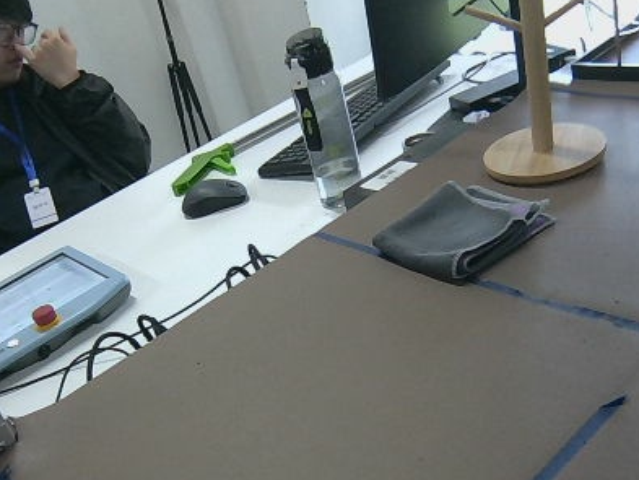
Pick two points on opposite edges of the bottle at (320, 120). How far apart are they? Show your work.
True size ≈ 6.5 cm
Endpoints: (301, 125), (347, 114)
Size in the image = √((347 − 301)² + (125 − 114)²) = 47 px
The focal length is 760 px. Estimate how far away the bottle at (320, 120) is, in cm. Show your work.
Distance = focal length × true size / size in the image = 760 × 6.5 / 47 = 105.1 cm
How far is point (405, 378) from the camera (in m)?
0.58
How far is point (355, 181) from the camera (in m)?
1.09
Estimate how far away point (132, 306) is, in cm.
101.5
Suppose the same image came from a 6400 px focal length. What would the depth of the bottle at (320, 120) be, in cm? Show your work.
Distance = focal length × true size / size in the image = 6400 × 6.5 / 47 = 885.1 cm
